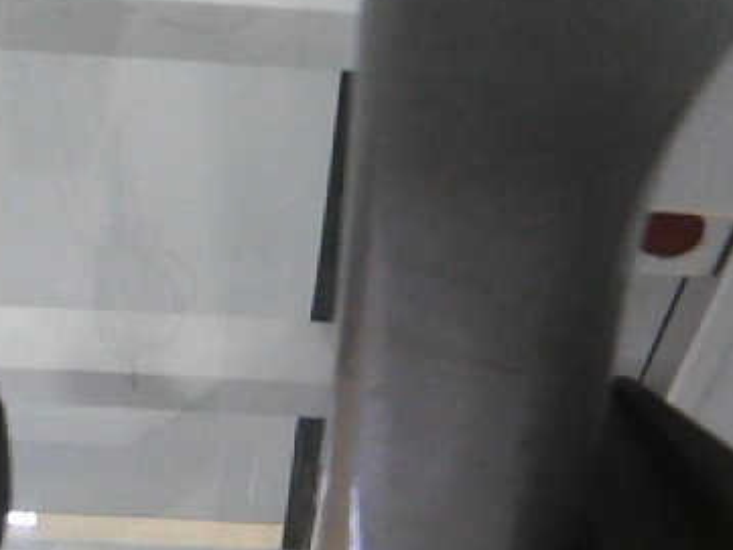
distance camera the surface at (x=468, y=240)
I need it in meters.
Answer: 0.082 m
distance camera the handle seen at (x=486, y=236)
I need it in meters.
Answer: 0.082 m
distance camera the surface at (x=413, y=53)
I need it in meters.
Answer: 0.074 m
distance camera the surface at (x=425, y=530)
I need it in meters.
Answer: 0.101 m
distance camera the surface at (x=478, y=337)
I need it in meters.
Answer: 0.088 m
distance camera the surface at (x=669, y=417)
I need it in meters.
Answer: 0.117 m
